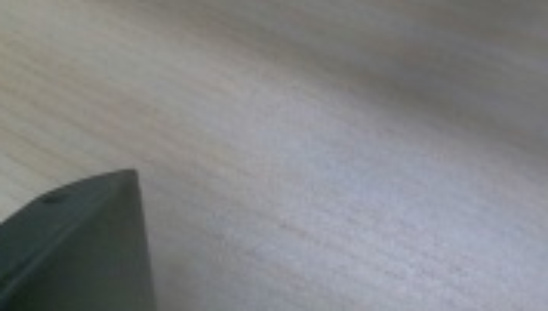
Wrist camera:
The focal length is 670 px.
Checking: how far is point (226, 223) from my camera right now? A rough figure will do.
11 centimetres.
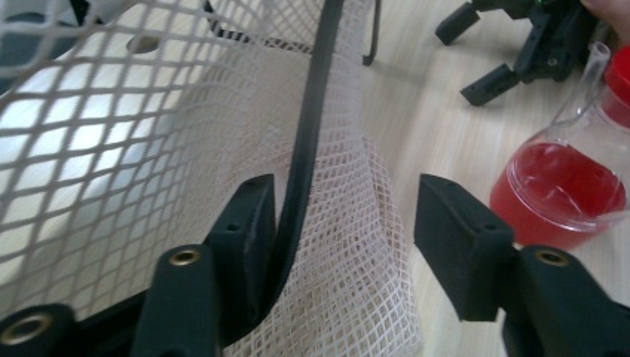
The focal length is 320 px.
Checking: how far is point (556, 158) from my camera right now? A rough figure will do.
17 centimetres.
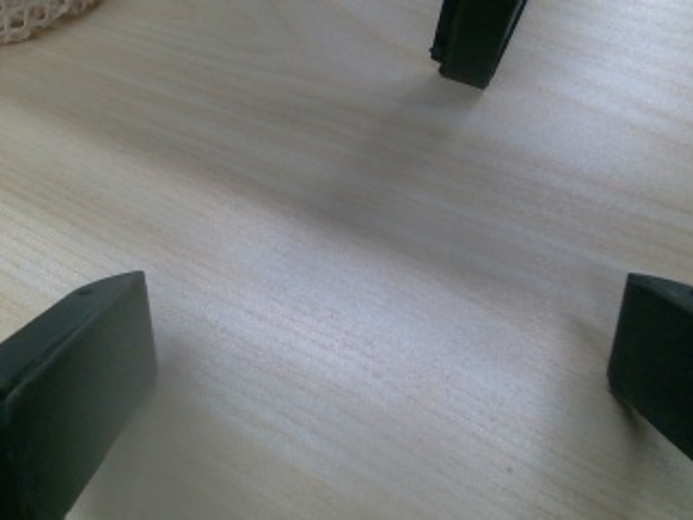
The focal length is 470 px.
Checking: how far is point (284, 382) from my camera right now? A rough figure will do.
9 centimetres.
